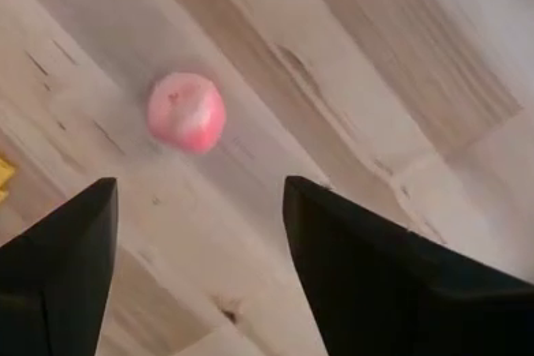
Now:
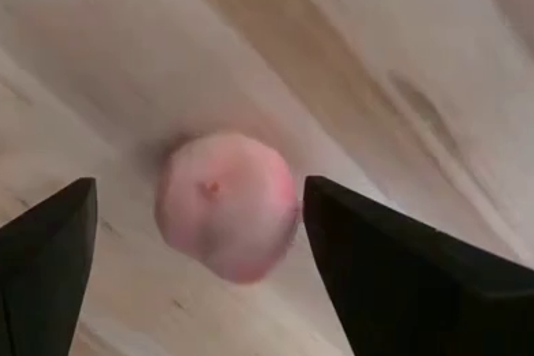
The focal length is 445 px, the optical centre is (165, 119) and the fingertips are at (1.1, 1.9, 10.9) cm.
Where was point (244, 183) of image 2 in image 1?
[192, 95]
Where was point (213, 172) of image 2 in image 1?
[176, 89]
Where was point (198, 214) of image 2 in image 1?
[167, 111]
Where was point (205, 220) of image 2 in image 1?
[171, 113]
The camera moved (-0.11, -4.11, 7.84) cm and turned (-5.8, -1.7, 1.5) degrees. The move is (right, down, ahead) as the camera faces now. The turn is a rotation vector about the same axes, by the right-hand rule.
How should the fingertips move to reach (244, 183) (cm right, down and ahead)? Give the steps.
In image 1: (192, 95)
Lens distortion: small
Corrected for the turn = (192, 95) rotated by (5.8, 1.7, -1.5) degrees = (204, 48)
Parallax in y = 48 - 183 = -135 px
Pixels from centre = 48 - 119 = -71 px
Depth = (focal length * move down - pixels from centre * move ahead) / parallax = (445 * (-4.11) - (-71) * 7.84) / (-135) = (-1828.95 - (-556.64)) / (-135) = -1272.31 / (-135) = 9.4 cm
Right of the camera = (x - centre x) * depth / focal length = (244 - 165) * 9.4 / 445 = 1.7 cm
Down from the camera = (y - centre y) * depth / focal length = (183 - 119) * 9.4 / 445 = 1.4 cm
Offset = (right, down, depth) - fingertips = (1.7, 1.4, 9.4) - (1.1, 1.9, 10.9) = (0.6, -0.5, -1.5) cm
Is that point where the fingertips would close? maybe
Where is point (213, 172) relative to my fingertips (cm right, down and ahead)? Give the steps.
In image 1: (176, 89)
Lens distortion: small
Corrected for the turn = (176, 89) rotated by (5.8, 1.7, -1.5) degrees = (188, 43)
Parallax in y = 43 - 172 = -129 px
Pixels from centre = 43 - 119 = -76 px
Depth = (focal length * move down - pixels from centre * move ahead) / parallax = (445 * (-4.11) - (-76) * 7.84) / (-129) = (-1828.95 - (-595.84)) / (-129) = -1233.11 / (-129) = 9.6 cm
Right of the camera = (x - centre x) * depth / focal length = (213 - 165) * 9.6 / 445 = 1.0 cm
Down from the camera = (y - centre y) * depth / focal length = (172 - 119) * 9.6 / 445 = 1.1 cm
Offset = (right, down, depth) - fingertips = (1.0, 1.1, 9.6) - (1.1, 1.9, 10.9) = (-0.1, -0.8, -1.3) cm
Is that point where the fingertips would close? maybe
